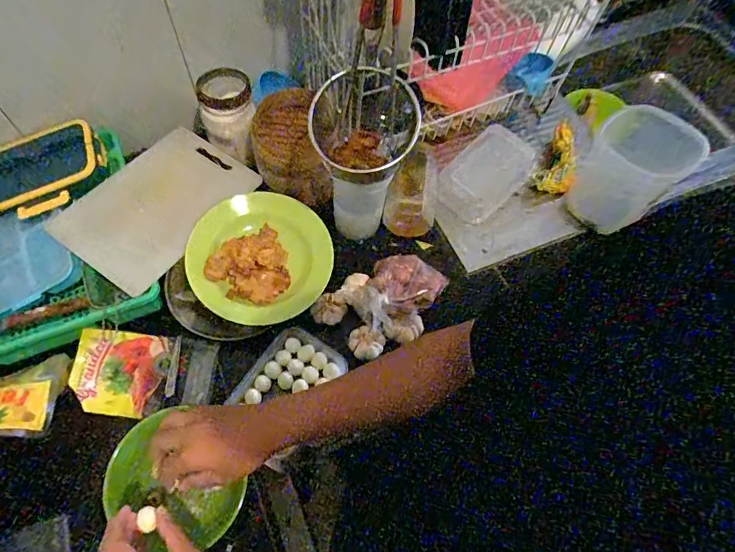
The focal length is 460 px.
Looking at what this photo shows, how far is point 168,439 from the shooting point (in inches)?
19.79

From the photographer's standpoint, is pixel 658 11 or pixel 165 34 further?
pixel 658 11

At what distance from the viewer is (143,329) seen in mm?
684

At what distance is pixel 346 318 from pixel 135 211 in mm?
380

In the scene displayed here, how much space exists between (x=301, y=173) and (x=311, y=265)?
150 mm

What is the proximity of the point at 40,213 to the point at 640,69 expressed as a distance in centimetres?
122.1

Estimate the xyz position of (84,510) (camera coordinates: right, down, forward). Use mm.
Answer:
(-362, 299, 550)

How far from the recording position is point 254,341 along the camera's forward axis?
0.685 m

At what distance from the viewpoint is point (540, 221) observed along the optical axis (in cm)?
82.9

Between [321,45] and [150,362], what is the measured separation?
0.576 m

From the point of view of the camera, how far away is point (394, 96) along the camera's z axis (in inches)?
26.08

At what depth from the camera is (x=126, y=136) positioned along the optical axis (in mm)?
786

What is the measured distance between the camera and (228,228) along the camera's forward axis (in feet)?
2.264

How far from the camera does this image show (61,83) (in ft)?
2.260

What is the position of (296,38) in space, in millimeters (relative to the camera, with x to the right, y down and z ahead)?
(-126, -413, 786)

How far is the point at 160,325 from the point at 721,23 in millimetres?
1227

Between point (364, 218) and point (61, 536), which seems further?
point (364, 218)

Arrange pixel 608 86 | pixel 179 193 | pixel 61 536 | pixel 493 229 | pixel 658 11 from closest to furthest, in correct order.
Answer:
pixel 61 536
pixel 179 193
pixel 493 229
pixel 658 11
pixel 608 86

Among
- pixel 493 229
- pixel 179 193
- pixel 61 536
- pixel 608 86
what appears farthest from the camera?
pixel 608 86

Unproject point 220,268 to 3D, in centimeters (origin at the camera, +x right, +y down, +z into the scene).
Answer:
(-22.7, -1.1, 68.2)

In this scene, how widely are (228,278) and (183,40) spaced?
40.7 cm

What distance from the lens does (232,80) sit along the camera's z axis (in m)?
0.735

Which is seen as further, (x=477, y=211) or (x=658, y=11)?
(x=658, y=11)
